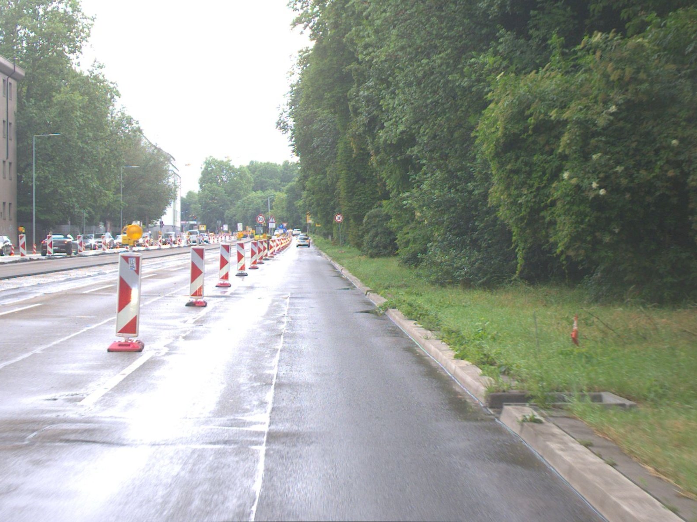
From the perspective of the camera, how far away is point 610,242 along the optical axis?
29.1 m

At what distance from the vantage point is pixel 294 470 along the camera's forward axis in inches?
383

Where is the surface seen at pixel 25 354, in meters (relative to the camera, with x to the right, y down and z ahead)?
(-3.93, 1.13, 18.13)

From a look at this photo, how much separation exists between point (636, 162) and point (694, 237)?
99.6 inches

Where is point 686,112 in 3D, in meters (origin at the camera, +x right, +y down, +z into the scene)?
(5.64, -2.47, 24.98)

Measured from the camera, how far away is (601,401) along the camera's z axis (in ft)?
42.8

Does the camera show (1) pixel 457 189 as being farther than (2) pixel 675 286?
Yes

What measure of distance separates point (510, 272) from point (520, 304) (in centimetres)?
656

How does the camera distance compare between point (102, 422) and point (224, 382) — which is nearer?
point (102, 422)

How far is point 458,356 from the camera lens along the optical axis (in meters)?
17.4

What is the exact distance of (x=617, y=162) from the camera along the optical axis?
2455cm

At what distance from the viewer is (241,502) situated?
331 inches

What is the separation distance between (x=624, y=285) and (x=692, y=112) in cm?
325

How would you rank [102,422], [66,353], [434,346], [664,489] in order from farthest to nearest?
[434,346], [66,353], [102,422], [664,489]

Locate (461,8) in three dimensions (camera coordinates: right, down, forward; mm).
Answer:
(2574, -5712, 33886)

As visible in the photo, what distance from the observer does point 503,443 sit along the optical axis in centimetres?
1086

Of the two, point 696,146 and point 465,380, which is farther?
point 696,146

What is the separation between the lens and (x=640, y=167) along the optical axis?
25.0 metres

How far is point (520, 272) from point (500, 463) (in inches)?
904

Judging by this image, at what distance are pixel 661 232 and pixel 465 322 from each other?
638cm

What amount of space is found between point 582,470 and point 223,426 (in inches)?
135

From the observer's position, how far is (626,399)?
515 inches

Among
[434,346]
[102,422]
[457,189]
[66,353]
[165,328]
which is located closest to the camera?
[102,422]
